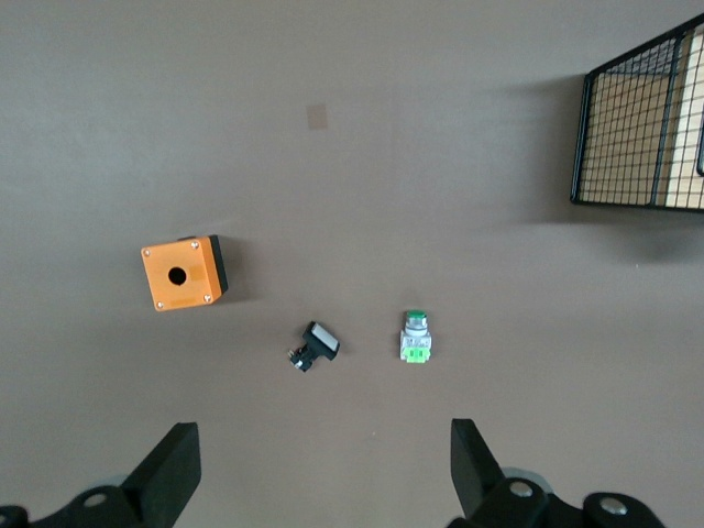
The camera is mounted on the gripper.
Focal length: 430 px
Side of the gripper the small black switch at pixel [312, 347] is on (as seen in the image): left
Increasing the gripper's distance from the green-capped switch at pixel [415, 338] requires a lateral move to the left.
